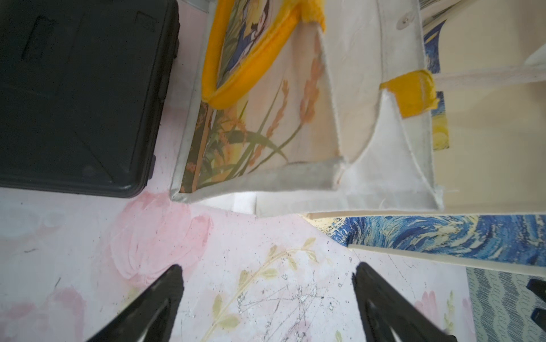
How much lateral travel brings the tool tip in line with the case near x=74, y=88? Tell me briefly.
Roughly 6.8in left for the case near x=74, y=88.
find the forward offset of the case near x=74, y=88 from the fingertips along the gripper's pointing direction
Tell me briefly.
4.7in more.
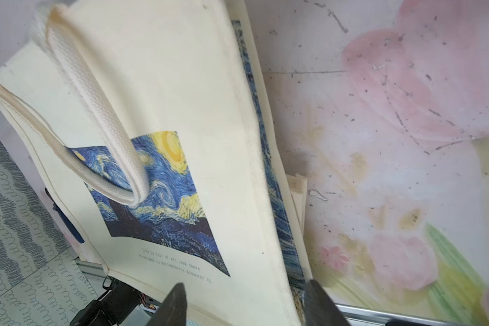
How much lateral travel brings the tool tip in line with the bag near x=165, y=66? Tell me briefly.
Roughly 1.9in left for the bag near x=165, y=66.
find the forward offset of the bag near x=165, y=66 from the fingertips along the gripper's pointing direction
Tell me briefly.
3.6in more.
